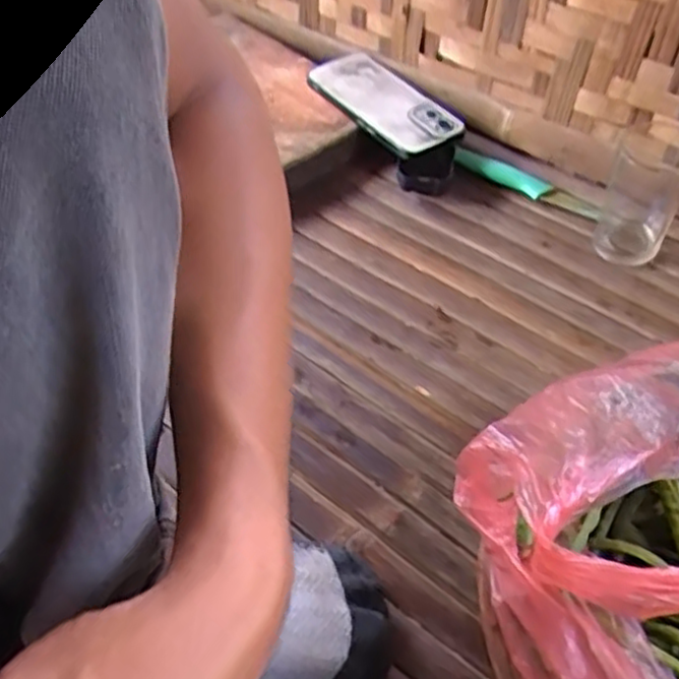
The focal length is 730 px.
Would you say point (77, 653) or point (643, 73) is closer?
point (77, 653)

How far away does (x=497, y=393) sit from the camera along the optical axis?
55.5 cm

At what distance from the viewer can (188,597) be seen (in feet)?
0.730

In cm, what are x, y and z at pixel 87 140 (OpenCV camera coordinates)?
(-5.0, -3.9, 14.4)

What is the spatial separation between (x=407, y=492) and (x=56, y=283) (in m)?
0.373

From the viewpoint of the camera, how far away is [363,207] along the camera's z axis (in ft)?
2.310

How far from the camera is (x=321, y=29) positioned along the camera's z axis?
80.6cm

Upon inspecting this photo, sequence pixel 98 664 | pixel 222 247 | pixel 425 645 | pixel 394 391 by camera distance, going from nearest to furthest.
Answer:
pixel 98 664
pixel 222 247
pixel 425 645
pixel 394 391

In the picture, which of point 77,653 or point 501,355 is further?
point 501,355

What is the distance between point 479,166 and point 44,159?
24.75 inches

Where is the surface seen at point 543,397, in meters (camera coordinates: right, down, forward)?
(0.105, 0.030, 0.373)

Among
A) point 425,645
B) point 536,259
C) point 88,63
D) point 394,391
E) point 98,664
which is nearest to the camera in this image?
point 88,63

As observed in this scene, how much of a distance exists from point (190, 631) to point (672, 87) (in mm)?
594

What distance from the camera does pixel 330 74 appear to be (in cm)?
74.7

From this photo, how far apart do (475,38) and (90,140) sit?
633 millimetres

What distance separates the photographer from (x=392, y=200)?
69.9 cm

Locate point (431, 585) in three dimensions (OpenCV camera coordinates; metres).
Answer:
(0.059, 0.159, 0.468)

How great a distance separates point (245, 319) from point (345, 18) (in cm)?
60.6

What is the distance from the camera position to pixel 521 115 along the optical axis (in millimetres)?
709

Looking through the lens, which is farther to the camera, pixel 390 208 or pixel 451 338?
pixel 390 208

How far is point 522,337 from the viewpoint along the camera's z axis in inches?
23.31

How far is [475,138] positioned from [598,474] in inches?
19.84

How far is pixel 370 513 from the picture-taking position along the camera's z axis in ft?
1.625
